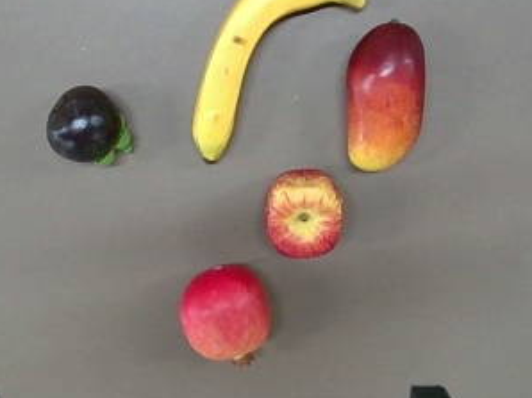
[request] If I tell someone standing where the camera is to look right of the red round fruit @ <225, 315> to find the apple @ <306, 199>, is that correct advice?
A. no
B. yes
[reply] B
[request] To guard the apple against a sideways collision with the red round fruit @ <225, 315>, on which side of the apple should a bumper go, right or left?
A. right
B. left
[reply] B
